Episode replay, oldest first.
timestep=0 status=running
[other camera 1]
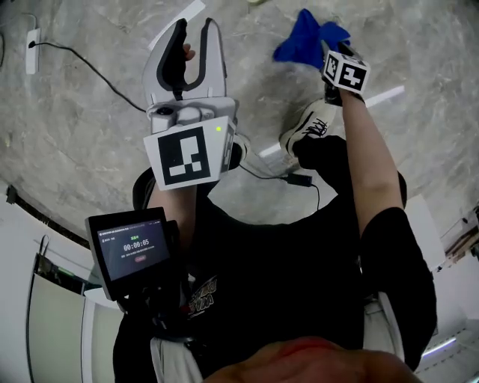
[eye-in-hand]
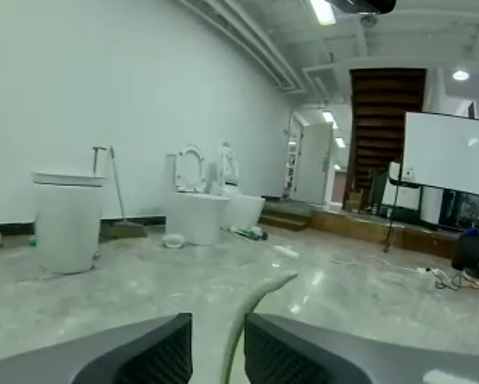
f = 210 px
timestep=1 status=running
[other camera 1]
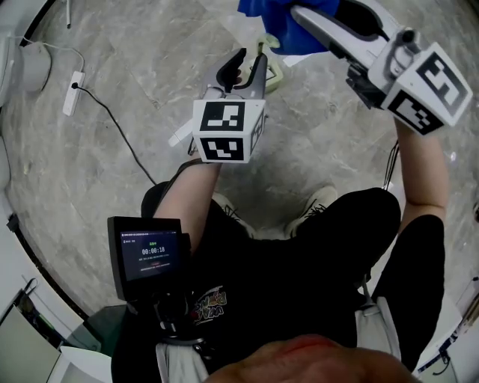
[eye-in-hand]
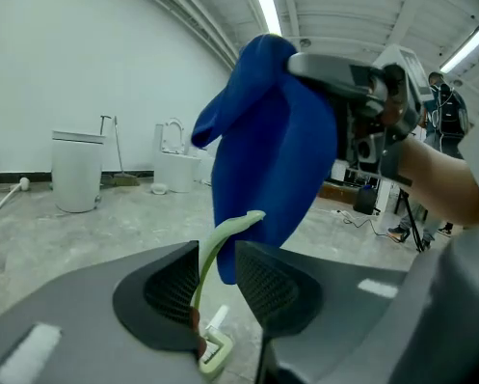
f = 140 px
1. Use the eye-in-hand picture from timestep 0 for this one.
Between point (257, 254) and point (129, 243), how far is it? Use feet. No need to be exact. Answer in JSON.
{"answer_ft": 3}
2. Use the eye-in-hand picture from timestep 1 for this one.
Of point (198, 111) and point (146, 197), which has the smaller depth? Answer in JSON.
{"answer": "point (146, 197)"}
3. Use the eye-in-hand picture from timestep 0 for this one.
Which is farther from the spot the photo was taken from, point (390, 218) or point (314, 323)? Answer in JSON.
{"answer": "point (390, 218)"}
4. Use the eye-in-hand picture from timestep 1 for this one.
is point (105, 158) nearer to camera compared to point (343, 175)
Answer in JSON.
{"answer": true}
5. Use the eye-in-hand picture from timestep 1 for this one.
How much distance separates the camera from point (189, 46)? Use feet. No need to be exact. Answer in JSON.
{"answer_ft": 5}
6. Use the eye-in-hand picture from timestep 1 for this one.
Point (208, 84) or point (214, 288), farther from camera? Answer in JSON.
{"answer": "point (208, 84)"}
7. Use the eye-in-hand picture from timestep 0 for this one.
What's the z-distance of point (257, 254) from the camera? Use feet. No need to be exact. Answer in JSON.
{"answer_ft": 5}
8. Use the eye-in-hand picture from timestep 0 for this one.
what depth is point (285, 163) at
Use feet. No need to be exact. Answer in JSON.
{"answer_ft": 14}
